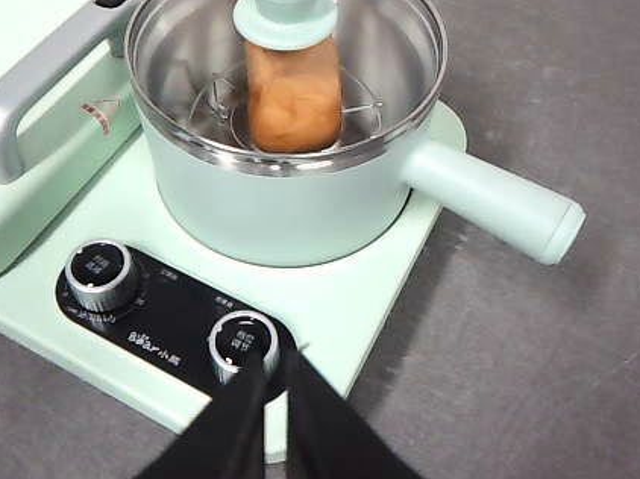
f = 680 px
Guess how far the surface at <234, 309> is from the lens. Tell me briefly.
The surface at <234, 309> appears at a camera distance of 34.9 cm.

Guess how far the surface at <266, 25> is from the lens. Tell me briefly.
The surface at <266, 25> appears at a camera distance of 30.9 cm.

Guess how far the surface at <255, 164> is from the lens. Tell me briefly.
The surface at <255, 164> appears at a camera distance of 29.8 cm.

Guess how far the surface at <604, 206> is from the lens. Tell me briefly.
The surface at <604, 206> appears at a camera distance of 47.2 cm.

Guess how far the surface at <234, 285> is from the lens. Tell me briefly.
The surface at <234, 285> appears at a camera distance of 36.1 cm.

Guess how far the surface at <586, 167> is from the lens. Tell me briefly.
The surface at <586, 167> appears at a camera distance of 49.1 cm.

